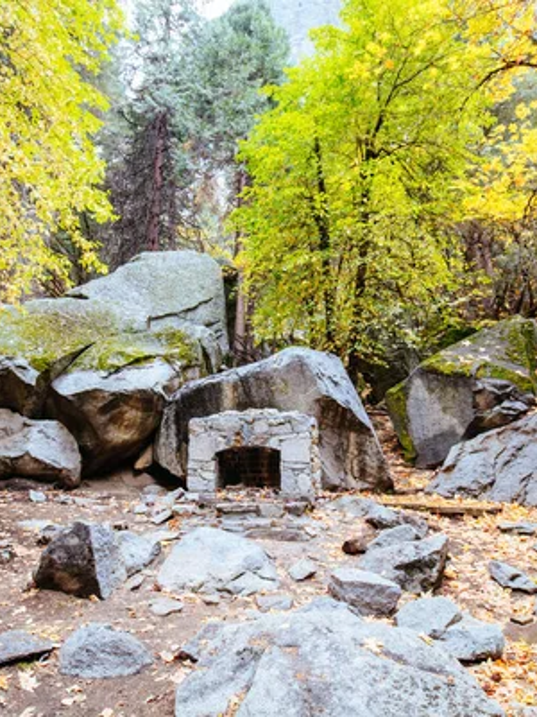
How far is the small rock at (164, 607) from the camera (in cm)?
353.7
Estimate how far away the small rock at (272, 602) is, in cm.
358.1
